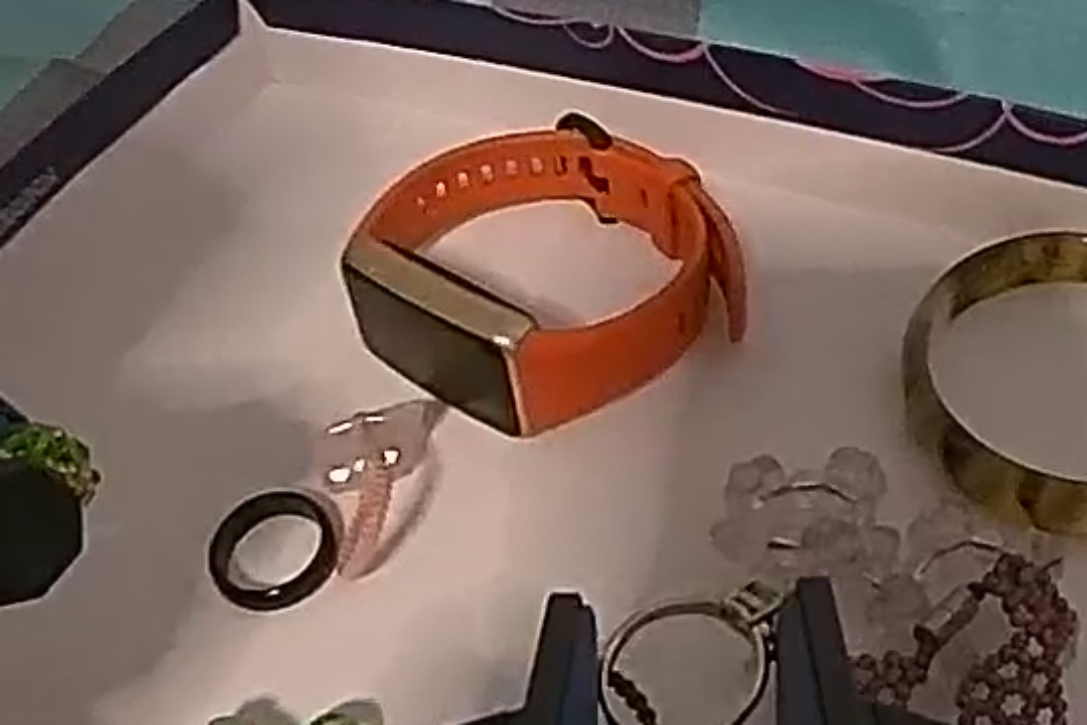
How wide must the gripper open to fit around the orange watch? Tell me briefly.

The orange watch: about 6.6 centimetres.

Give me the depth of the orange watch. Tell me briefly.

The orange watch sits about 19.8 centimetres away.

